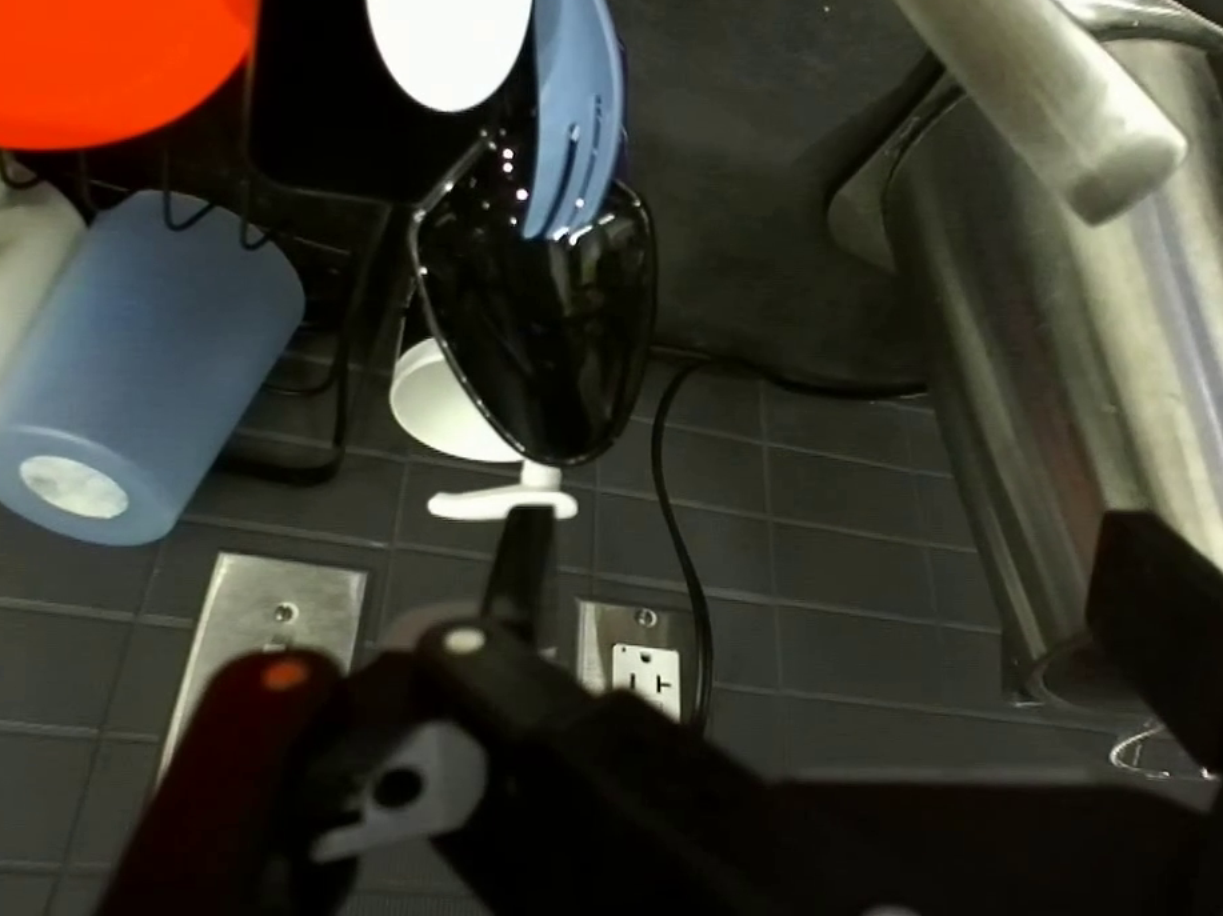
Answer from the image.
Q1. What does the blue cup measure lengthwise (cm)?
A1. 13.6 centimeters

Q2. what depth is the blue fork at
Measure in cm.
A2. 19.9 centimeters

